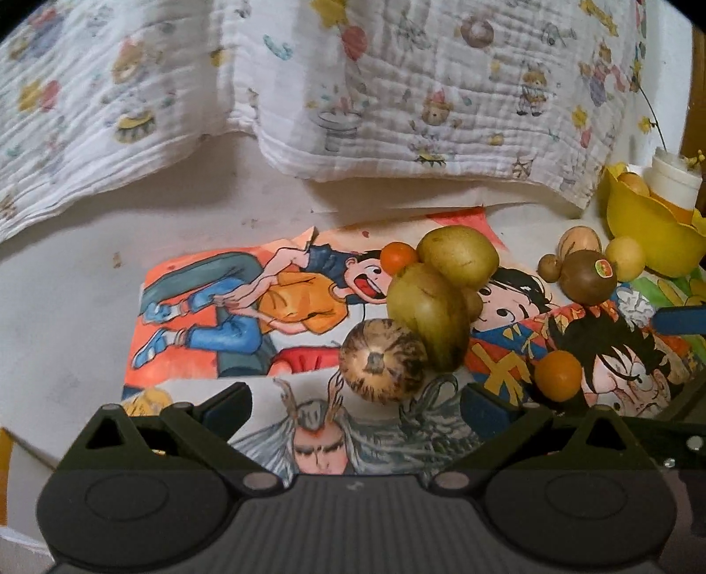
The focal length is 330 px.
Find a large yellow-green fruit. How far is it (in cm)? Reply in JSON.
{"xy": [459, 252], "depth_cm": 25.2}
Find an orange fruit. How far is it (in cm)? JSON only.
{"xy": [557, 371], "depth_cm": 17.9}
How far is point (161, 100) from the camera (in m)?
0.17
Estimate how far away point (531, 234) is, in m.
0.36
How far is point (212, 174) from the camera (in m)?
0.25
